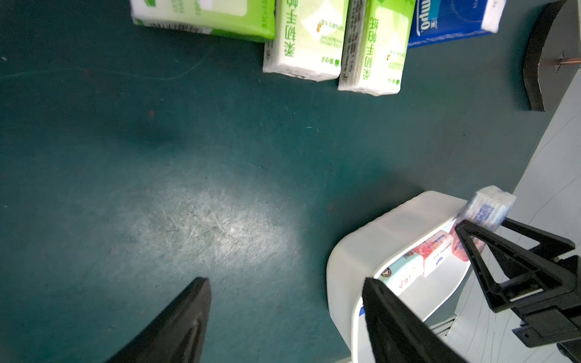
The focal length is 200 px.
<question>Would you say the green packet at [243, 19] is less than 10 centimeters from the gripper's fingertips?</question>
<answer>no</answer>
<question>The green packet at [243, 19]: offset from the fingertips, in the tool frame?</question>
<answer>left: 2.4 centimeters, up: 10.9 centimeters and forward: 7.2 centimeters</answer>
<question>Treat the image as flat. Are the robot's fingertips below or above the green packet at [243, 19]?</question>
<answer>below</answer>
